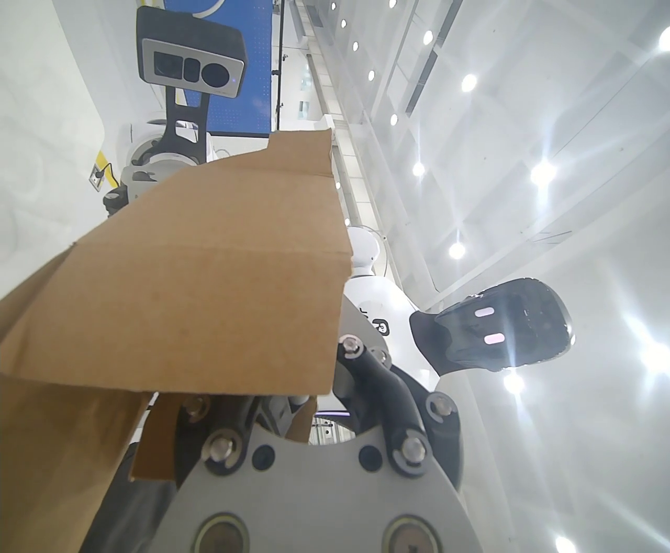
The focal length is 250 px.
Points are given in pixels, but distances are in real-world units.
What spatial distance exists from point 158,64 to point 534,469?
16.681ft

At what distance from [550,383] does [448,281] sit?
2.074 metres

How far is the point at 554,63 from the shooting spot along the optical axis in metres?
2.701

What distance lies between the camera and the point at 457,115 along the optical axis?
400.4 centimetres

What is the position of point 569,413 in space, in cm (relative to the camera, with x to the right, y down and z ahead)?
(303.9, 161.8, 279.9)

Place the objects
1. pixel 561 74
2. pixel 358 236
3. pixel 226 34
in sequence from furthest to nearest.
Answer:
pixel 561 74
pixel 358 236
pixel 226 34

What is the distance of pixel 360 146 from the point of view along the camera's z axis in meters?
6.109

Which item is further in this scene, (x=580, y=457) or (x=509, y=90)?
(x=509, y=90)

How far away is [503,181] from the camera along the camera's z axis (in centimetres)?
352.0

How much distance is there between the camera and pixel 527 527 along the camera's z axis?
3.172 m

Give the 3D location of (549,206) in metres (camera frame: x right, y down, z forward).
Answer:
(2.956, -0.960, 3.053)

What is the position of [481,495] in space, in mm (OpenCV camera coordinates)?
(2547, 3376, 3659)

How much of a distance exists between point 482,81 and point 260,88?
337.3cm

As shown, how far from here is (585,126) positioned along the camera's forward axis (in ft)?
8.428

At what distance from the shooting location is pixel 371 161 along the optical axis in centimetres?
586.9

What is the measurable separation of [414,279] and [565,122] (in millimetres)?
3179

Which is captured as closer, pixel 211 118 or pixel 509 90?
pixel 211 118

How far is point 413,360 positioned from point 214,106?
337.7 cm

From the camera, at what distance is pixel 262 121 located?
9.717 ft

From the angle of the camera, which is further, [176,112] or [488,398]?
[488,398]

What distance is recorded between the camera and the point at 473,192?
393.4cm

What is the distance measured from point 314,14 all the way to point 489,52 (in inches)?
229.14

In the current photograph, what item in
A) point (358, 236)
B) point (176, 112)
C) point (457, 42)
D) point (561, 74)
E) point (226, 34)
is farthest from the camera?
point (457, 42)
